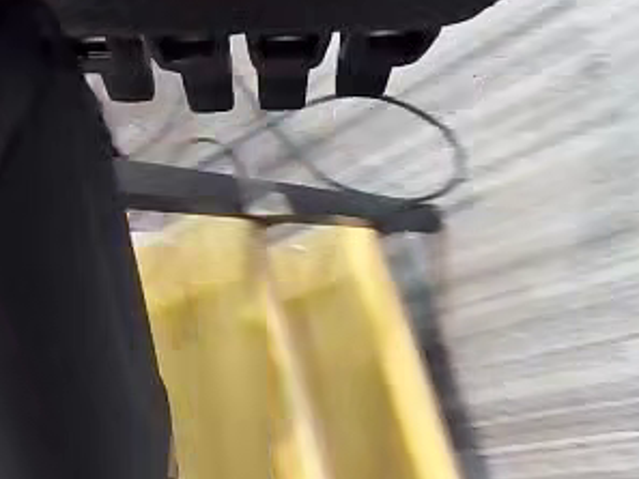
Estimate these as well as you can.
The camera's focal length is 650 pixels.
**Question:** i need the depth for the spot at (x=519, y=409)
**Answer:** about 25.1 inches

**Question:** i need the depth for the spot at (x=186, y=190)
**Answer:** about 17.2 inches

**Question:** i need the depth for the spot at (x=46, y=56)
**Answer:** about 2.2 inches

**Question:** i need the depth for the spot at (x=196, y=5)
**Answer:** about 2.7 inches

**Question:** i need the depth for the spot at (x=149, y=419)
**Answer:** about 2.8 inches

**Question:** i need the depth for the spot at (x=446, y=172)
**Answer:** about 26.6 inches

